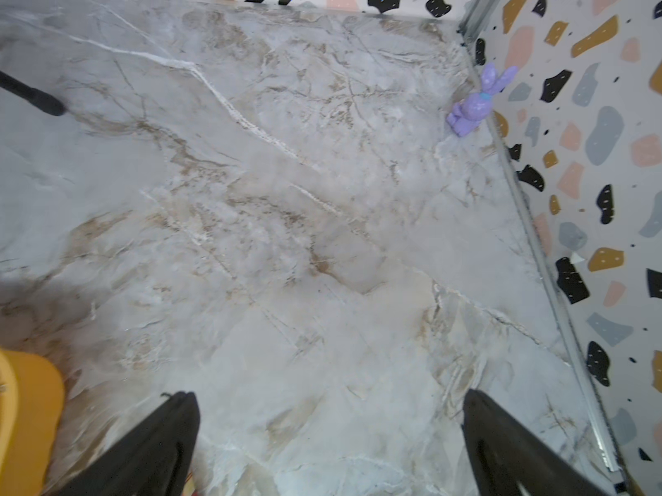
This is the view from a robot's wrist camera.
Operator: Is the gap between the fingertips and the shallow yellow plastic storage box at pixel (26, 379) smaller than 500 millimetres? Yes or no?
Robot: yes
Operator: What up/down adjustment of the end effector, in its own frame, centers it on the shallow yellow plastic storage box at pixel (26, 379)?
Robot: down 69 millimetres
